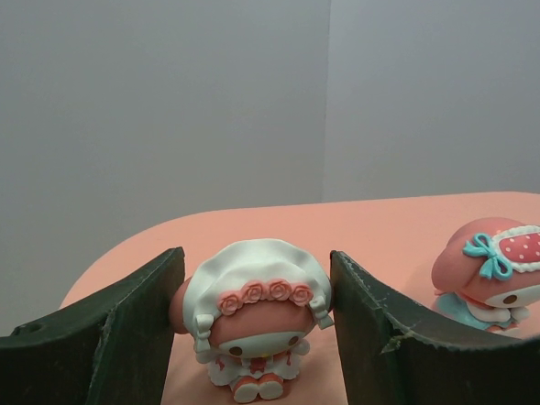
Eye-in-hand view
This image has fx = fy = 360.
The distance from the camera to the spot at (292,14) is 62 centimetres.
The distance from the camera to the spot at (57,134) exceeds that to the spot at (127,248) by 33 centimetres.
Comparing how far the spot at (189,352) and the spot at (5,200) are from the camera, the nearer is the spot at (189,352).
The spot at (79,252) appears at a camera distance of 64 centimetres.
